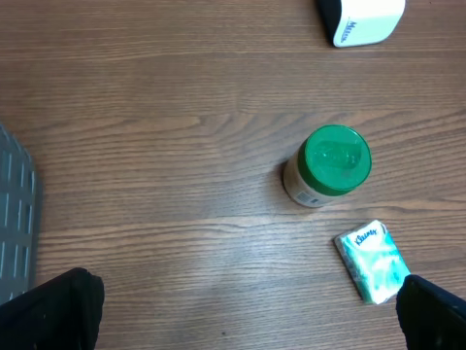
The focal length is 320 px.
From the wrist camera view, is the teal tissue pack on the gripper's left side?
No.

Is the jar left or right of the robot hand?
Right.

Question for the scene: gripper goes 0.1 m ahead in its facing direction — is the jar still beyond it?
Yes.

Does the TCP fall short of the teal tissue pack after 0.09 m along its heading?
Yes.

